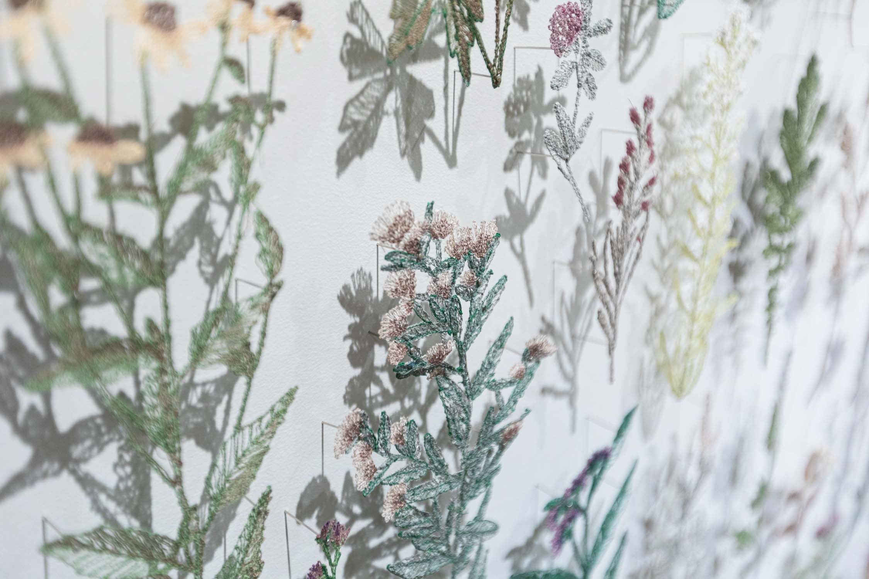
The green embroidered leaf near (243, 457) has a depth from the camera of 338 millimetres.
Ranking the purple embroidered flower near (572, 501) and the metal pin in wall near (323, 444) by depth, the farther comes out as the purple embroidered flower.
In camera coordinates, the embroidered plant sculpture near (705, 212) has a depth of 495 millimetres.
The camera sees the pink flower cluster near (634, 157) at a depth of 443 millimetres.
The purple embroidered flower near (572, 501) lies at a distance from the metal pin in wall near (323, 444) of about 169 millimetres.
From the viewpoint of this photo, the spot at pixel (105, 105) is 294 millimetres away.
For the spot at pixel (101, 181) versus the spot at pixel (580, 361), closer to the camera is the spot at pixel (101, 181).
The distance between the lens and the spot at pixel (572, 284) is 443 millimetres.
